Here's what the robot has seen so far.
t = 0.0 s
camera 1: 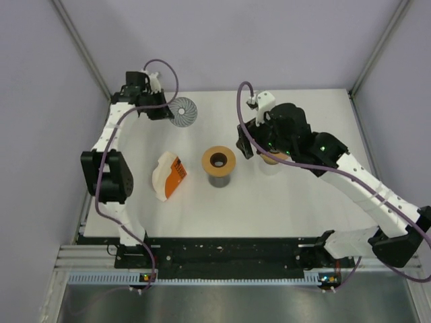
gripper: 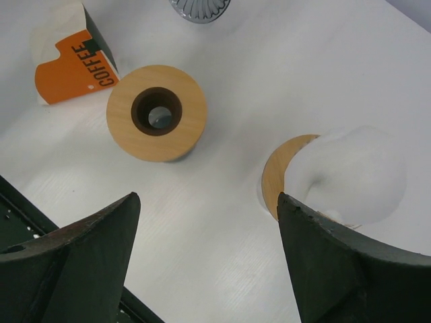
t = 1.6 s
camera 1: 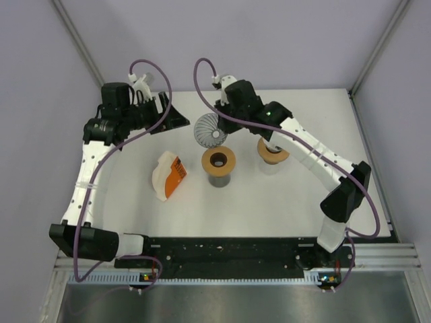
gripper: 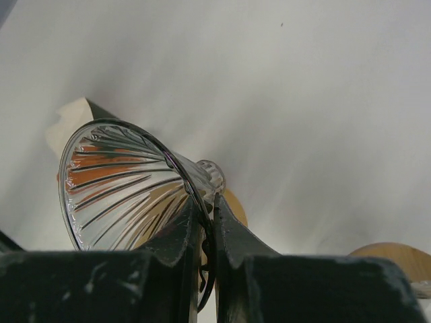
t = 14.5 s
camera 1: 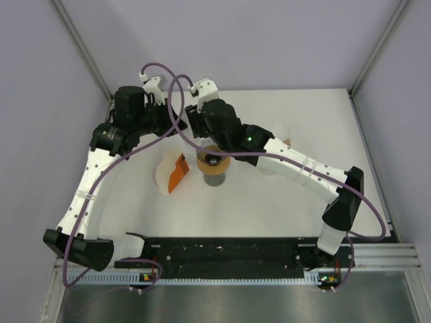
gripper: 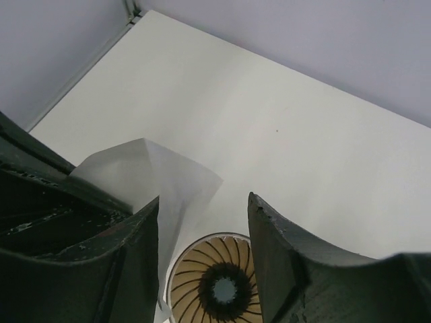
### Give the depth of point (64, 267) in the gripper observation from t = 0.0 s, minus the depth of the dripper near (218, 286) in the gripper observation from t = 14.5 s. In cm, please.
-22.6 centimeters

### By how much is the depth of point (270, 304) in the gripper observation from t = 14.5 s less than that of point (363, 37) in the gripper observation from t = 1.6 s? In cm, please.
29.9 centimeters

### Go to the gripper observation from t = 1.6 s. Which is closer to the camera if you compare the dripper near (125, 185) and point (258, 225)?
the dripper near (125, 185)

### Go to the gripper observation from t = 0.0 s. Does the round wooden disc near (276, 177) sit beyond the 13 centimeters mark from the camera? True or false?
true

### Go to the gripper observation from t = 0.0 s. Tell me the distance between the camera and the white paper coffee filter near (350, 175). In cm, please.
about 22.5 centimeters

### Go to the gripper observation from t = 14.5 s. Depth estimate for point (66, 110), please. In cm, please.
about 54.9 centimeters

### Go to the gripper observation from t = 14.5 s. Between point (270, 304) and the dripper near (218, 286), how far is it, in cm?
about 22.7 centimeters

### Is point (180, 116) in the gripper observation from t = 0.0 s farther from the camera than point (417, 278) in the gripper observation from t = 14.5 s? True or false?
true

